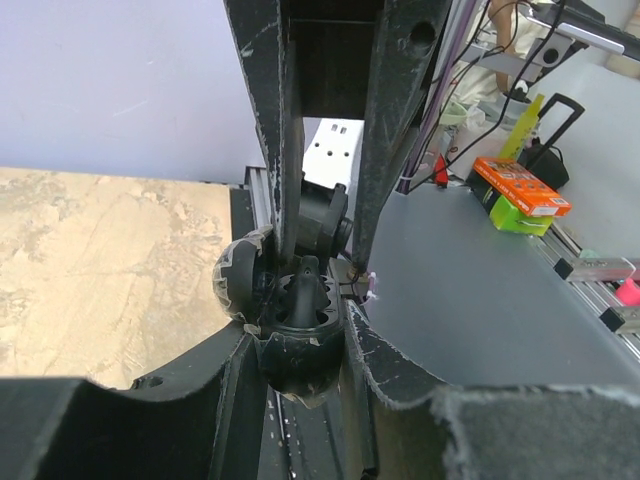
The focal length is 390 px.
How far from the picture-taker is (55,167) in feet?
2.079

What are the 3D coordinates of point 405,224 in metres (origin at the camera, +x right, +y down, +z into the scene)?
(0.139, -0.033, 0.688)

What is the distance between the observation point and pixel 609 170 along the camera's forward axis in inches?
85.20

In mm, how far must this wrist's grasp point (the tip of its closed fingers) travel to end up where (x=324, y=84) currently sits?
93

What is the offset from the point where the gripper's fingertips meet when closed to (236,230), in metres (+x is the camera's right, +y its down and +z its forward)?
(-0.127, -0.043, 0.439)

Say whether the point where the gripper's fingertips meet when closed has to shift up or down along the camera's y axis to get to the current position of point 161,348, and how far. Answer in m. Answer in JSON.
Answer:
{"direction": "down", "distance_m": 0.086}

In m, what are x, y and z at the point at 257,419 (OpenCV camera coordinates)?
(-0.018, 0.045, 0.100)

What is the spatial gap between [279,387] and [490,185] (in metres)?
0.778

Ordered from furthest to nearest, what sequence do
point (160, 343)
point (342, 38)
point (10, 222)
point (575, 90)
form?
point (575, 90), point (10, 222), point (160, 343), point (342, 38)

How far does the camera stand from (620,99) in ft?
7.009

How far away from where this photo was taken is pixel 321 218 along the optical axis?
16.37 inches

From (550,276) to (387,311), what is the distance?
34.3 cm

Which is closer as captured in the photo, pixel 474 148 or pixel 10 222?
pixel 10 222

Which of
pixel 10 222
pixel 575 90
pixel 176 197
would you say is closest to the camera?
pixel 10 222

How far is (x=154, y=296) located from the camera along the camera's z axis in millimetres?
454

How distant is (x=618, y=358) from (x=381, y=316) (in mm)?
348

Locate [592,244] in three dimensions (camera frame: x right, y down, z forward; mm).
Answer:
(1539, 8, 2230)

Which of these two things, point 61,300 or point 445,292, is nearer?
point 61,300

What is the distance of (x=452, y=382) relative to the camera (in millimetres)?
446

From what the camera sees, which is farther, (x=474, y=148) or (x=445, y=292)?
(x=474, y=148)

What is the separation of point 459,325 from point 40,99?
68.4 cm

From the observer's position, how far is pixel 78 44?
0.539 metres

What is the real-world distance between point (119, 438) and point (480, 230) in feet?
2.499

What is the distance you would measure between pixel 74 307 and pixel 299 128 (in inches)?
15.10

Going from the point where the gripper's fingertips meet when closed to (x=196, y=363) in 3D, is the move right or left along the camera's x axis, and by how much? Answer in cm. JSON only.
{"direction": "left", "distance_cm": 2.0}

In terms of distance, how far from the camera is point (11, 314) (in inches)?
15.53

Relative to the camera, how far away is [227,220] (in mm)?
601
